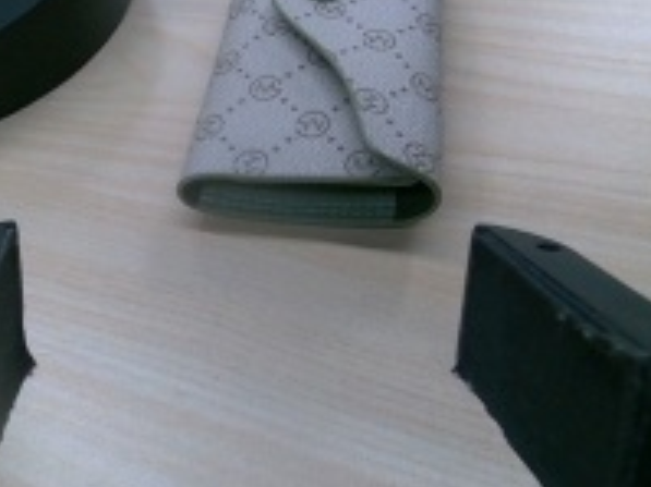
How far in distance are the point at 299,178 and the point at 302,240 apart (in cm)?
1.9

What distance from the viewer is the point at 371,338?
170 mm

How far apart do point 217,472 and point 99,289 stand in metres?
0.06

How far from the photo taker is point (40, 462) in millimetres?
151

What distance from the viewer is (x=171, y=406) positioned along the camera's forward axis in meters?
0.16

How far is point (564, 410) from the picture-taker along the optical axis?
8.6cm

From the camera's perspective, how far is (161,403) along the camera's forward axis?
16.0 cm

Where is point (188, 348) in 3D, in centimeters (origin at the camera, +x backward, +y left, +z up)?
(-16.8, 3.3, -2.5)

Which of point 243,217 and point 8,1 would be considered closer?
point 243,217

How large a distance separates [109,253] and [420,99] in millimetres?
88

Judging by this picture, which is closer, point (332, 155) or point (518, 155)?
point (332, 155)

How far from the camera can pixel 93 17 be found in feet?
0.73

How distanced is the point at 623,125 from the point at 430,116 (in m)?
0.06

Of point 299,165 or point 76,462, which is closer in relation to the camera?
point 76,462

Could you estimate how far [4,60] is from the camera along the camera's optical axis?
0.656ft

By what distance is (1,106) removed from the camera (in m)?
0.21

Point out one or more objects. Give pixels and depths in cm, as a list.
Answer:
- key pouch (328,80): 18.7 cm

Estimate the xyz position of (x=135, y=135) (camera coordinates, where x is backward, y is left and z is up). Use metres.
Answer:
(-0.208, 0.057, 0.033)
